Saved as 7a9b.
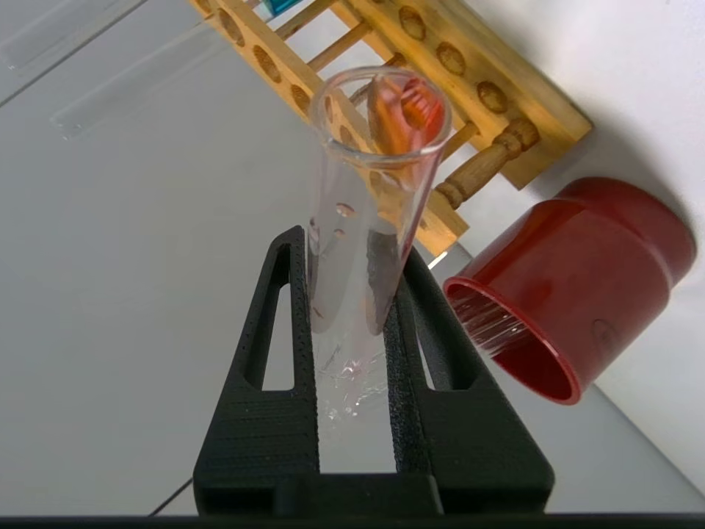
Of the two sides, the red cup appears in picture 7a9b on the right.
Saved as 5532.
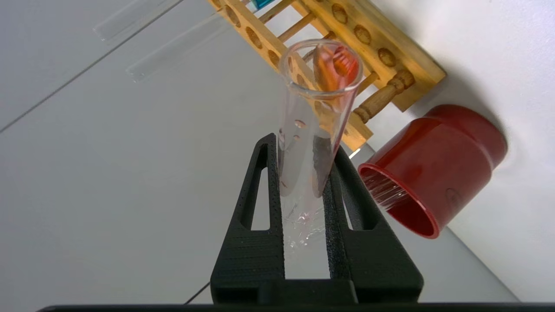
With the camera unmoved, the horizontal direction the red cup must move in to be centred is left.
